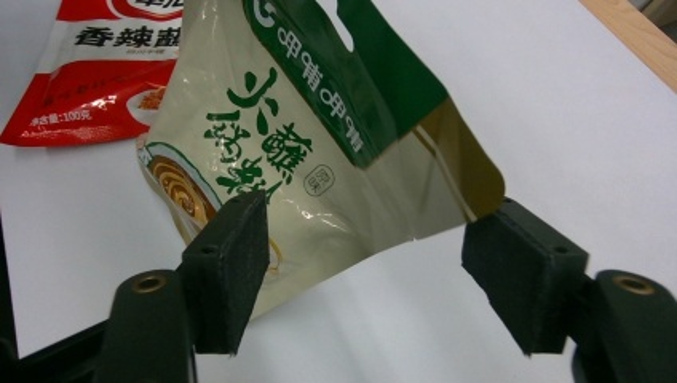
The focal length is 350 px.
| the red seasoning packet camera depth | 23.0 cm |
